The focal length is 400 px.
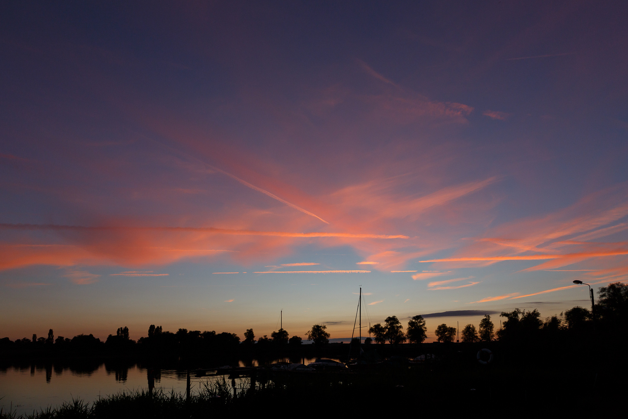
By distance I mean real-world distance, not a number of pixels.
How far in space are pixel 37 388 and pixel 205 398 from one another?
65324 mm

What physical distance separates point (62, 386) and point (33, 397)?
1277 cm

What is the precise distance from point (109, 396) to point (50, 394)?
5450cm

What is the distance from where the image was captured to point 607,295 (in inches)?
2827

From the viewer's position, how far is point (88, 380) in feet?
233

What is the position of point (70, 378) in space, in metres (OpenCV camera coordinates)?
(-45.96, 31.85, 75.38)

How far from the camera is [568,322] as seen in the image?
227ft

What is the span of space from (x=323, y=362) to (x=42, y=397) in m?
37.3

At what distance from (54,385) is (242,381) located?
223ft

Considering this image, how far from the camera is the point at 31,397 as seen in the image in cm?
5100

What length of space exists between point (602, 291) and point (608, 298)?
5521mm

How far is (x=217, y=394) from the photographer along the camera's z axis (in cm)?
1244

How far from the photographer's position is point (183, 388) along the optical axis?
1992 inches

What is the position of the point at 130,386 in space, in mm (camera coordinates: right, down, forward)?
(-26816, 25908, 58500)

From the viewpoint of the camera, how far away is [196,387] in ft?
150

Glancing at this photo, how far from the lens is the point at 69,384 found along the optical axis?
215 feet

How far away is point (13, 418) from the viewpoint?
1062 centimetres

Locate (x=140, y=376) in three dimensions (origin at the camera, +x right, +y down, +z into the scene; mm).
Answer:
(-32397, 31239, 74625)
